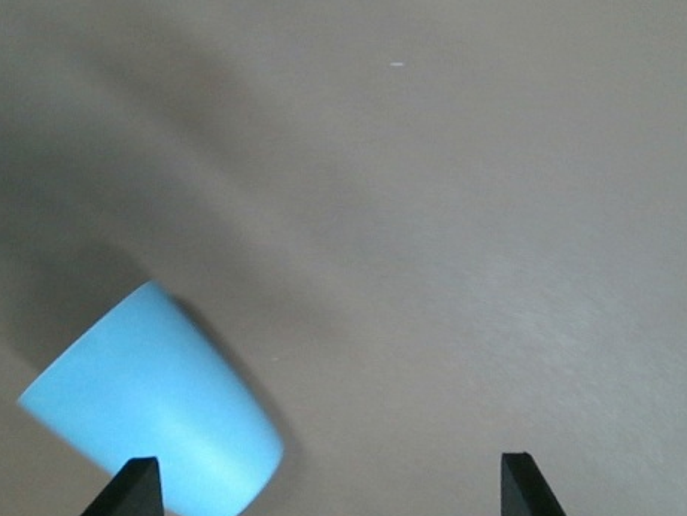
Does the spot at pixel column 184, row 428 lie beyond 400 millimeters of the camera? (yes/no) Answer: No.
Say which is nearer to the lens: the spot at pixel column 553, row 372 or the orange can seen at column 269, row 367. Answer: I can't see the orange can here.
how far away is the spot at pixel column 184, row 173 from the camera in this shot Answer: 305 millimeters.
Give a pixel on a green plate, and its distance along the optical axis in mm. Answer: I can't find the green plate in this picture.
